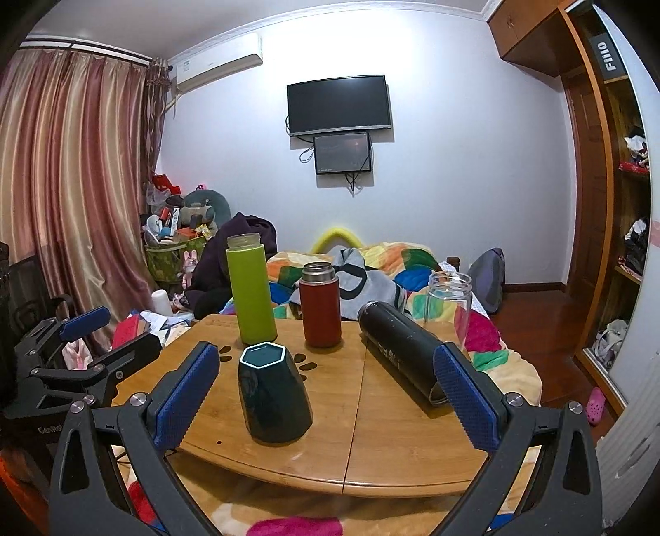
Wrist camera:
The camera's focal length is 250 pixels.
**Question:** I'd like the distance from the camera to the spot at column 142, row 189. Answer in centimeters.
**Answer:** 181.1 cm

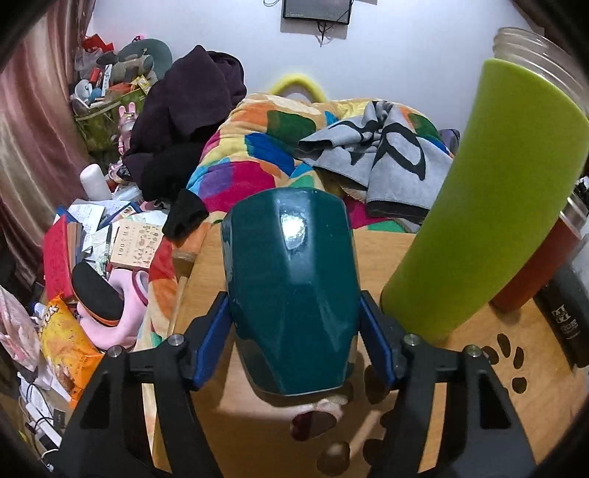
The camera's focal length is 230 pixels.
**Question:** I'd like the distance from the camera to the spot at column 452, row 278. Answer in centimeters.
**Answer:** 8.7 cm

